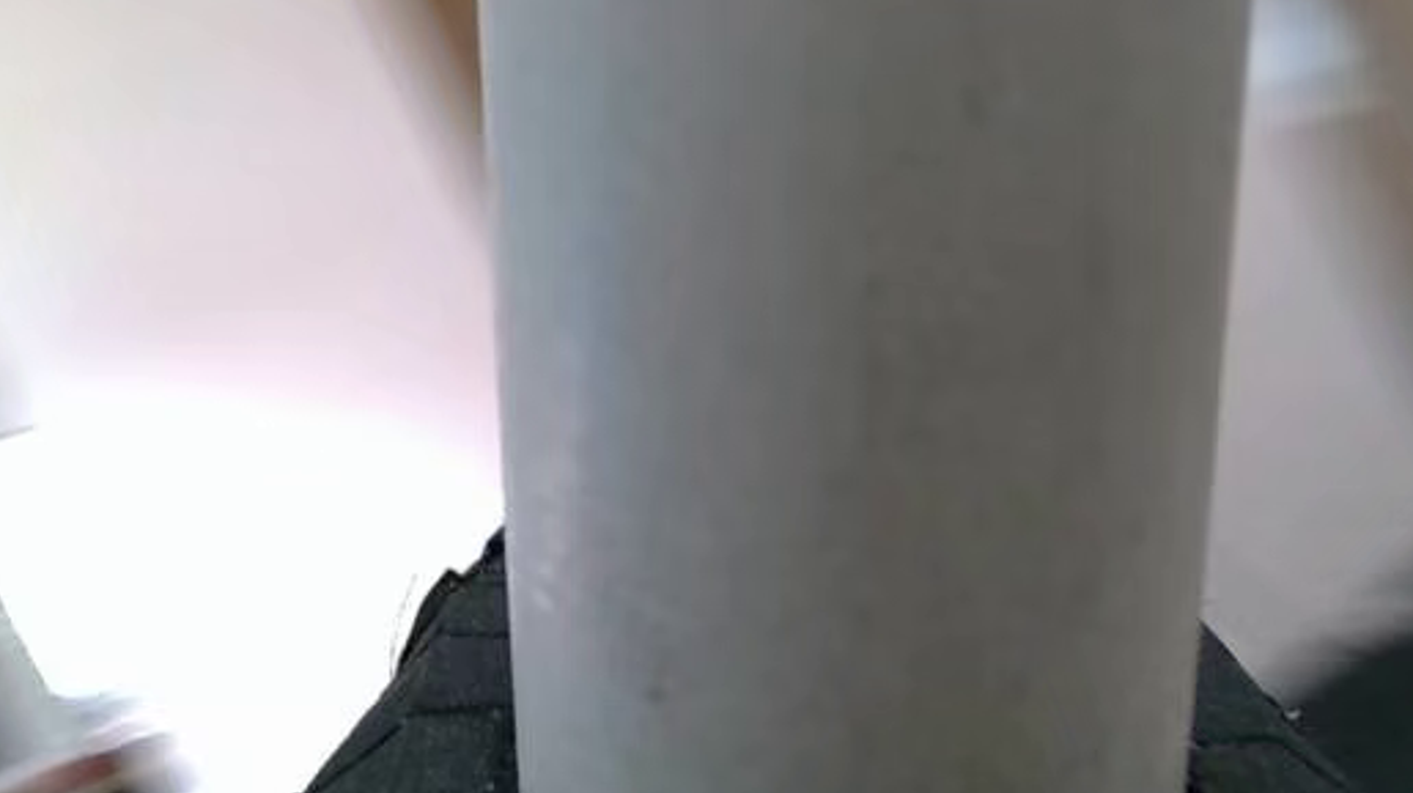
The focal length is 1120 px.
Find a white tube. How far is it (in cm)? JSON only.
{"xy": [865, 69], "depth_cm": 5.1}
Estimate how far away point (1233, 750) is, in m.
0.066
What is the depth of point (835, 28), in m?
0.050
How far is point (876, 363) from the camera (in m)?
0.052
